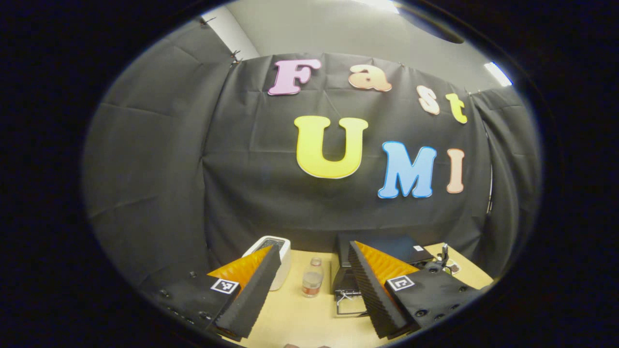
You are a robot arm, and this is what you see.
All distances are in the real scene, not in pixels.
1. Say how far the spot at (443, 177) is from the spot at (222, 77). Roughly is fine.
156 cm.
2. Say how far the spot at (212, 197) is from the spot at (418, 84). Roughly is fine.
151 cm.
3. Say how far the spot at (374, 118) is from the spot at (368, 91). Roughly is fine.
19 cm.
